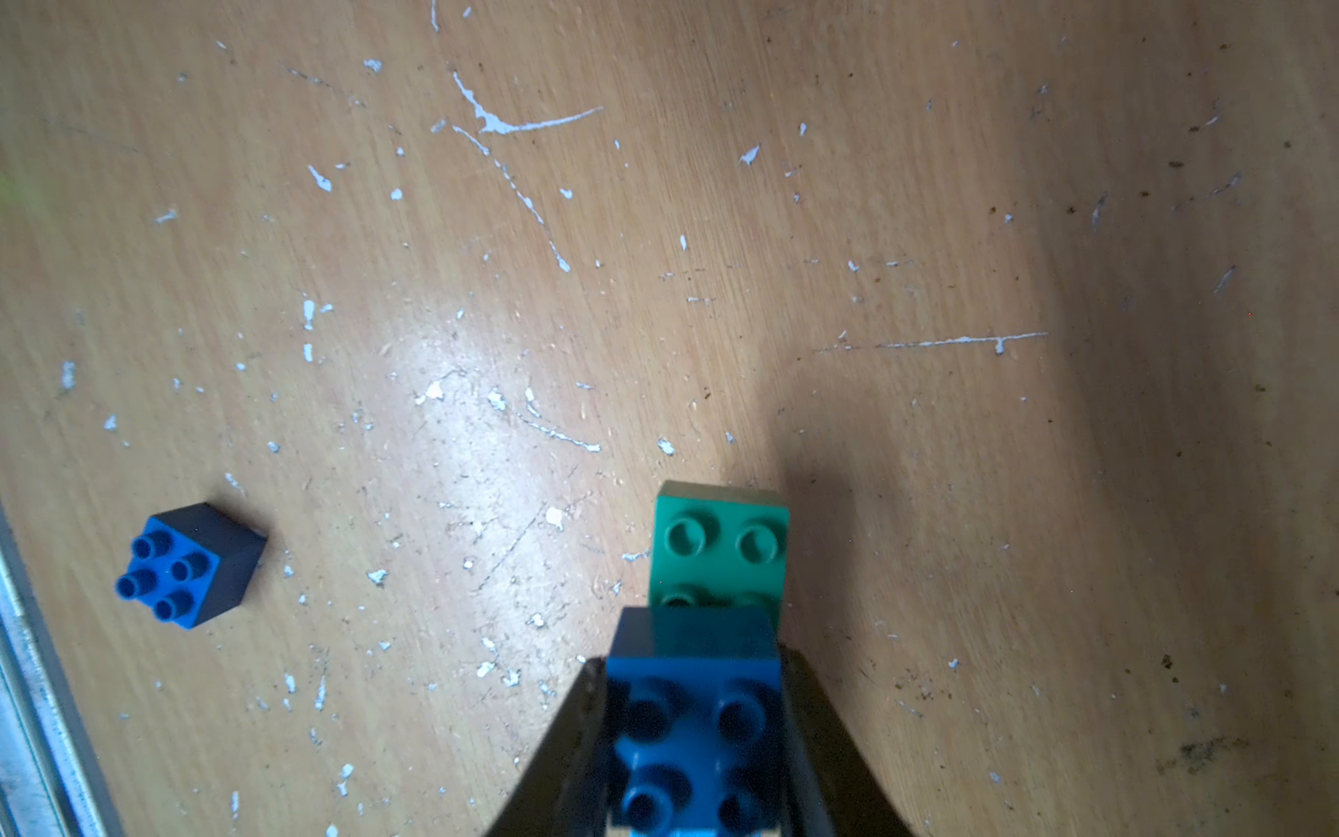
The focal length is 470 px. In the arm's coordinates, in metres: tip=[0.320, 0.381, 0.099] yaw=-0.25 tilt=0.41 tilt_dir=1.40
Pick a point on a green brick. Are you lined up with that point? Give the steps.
Green brick: at (717, 545)
Where the gripper would land: (677, 683)
Gap right in the picture ≈ 0.008 m
Gap up in the picture ≈ 0.022 m
Picture right, in the arm's axes = (cos(yaw), sin(yaw)) = (cos(-0.25), sin(-0.25)) = (0.969, -0.247)
Picture up, in the arm's axes = (-sin(yaw), cos(yaw)) = (0.247, 0.969)
Move = gap right · picture right + gap up · picture up = 0.008 · (0.969, -0.247) + 0.022 · (0.247, 0.969) = (0.013, 0.019) m
Target = tip + move = (0.320, 0.381) + (0.013, 0.019) = (0.333, 0.400) m
Distance to move = √(0.013² + 0.019²) = 0.023 m
Lined up (within 0.02 m)? 0.023 ≥ 0.02, so no
